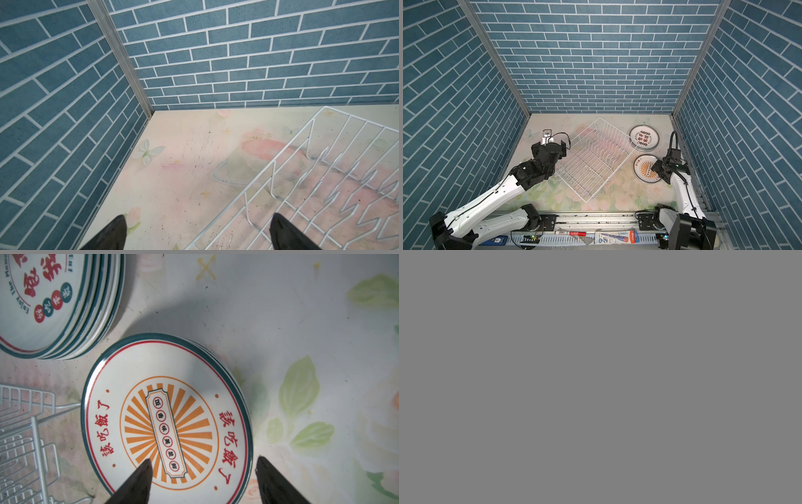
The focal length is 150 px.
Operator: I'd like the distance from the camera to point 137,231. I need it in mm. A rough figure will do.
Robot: 334 mm.
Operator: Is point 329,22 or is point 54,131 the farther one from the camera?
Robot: Point 329,22.
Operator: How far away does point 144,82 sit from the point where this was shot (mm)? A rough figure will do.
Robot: 625 mm.
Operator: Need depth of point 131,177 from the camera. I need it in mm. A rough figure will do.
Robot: 443 mm.
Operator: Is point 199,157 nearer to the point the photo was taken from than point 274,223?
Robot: Nope.
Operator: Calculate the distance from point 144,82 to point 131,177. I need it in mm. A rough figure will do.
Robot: 366 mm.
